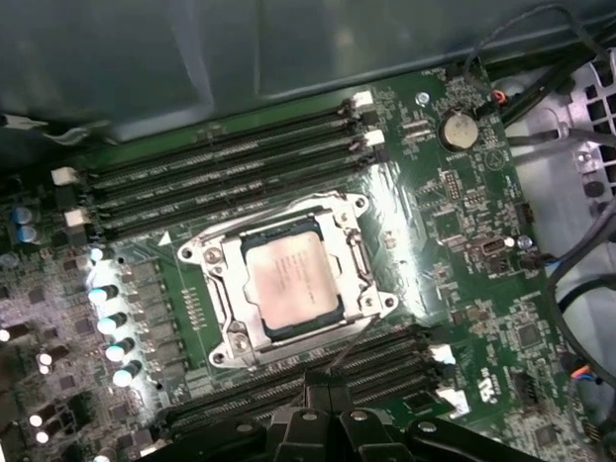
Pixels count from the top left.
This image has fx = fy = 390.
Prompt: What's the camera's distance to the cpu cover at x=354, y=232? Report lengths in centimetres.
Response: About 21 centimetres.

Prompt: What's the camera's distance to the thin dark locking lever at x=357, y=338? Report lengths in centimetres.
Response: About 21 centimetres.

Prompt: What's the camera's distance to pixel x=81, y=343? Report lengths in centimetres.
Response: About 19 centimetres.

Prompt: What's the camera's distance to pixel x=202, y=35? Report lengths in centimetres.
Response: About 13 centimetres.

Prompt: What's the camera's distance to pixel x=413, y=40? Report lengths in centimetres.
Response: About 18 centimetres.

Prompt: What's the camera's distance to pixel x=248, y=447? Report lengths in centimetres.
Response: About 10 centimetres.

